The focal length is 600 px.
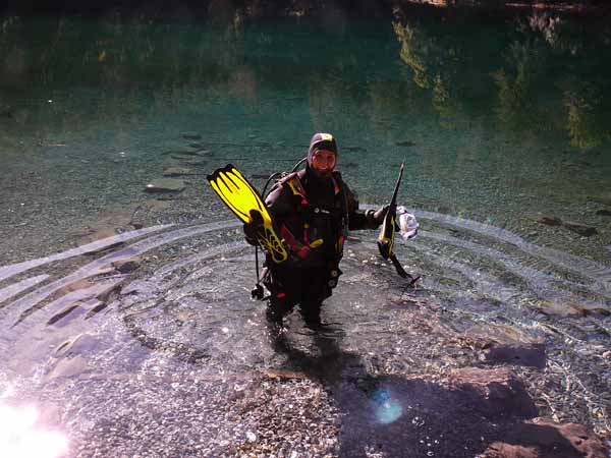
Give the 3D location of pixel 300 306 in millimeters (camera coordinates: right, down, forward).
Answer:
(-49, 830, 6352)

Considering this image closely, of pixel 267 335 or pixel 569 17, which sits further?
pixel 569 17

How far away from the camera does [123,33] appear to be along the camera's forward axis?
100 feet

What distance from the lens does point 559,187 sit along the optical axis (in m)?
11.3

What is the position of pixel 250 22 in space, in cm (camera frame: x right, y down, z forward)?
(-331, -1231, 3559)

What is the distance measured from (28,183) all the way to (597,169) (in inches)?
446

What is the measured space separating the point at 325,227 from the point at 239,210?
2.95 ft

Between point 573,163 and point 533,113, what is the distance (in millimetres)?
4741

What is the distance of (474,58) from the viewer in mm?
25469

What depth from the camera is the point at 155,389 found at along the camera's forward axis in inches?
208

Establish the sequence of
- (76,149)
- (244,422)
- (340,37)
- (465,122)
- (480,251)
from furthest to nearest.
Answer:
(340,37)
(465,122)
(76,149)
(480,251)
(244,422)

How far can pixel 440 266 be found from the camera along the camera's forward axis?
788 centimetres

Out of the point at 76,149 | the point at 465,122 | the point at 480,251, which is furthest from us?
the point at 465,122

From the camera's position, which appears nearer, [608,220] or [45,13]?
[608,220]

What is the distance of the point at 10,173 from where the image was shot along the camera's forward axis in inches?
448

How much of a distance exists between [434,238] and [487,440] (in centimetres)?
434

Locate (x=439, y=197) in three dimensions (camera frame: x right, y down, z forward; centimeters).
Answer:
(236, -55, 1051)

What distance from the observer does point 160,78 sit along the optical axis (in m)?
20.7

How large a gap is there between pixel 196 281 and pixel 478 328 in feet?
11.1

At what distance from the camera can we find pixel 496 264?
26.1 ft

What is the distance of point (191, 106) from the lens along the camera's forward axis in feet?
57.0

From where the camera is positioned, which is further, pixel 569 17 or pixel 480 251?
pixel 569 17

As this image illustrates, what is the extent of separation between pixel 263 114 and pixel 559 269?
10569 mm
